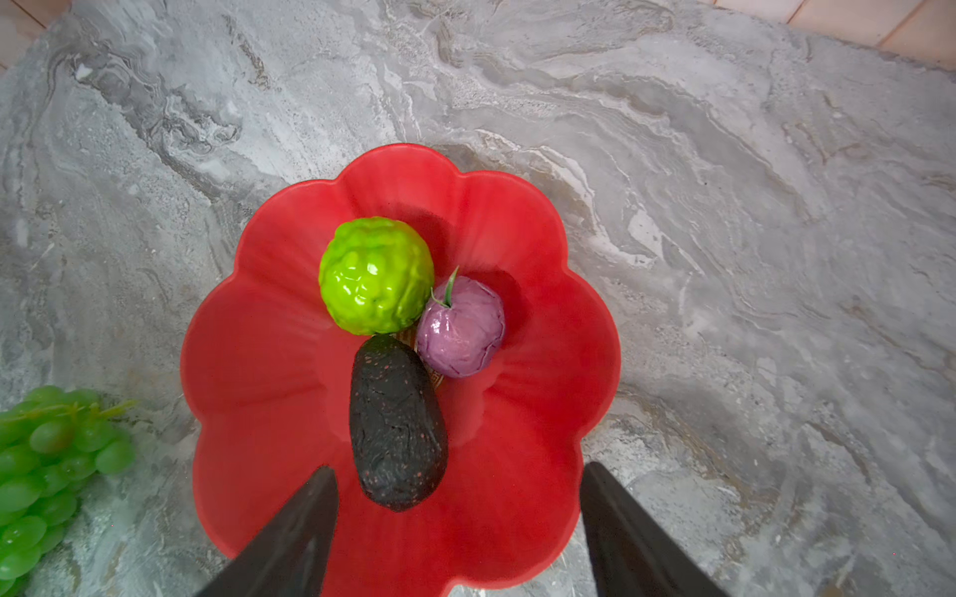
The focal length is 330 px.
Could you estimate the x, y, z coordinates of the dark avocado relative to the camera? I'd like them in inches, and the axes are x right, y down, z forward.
(-1.2, 2.6, 7.0)

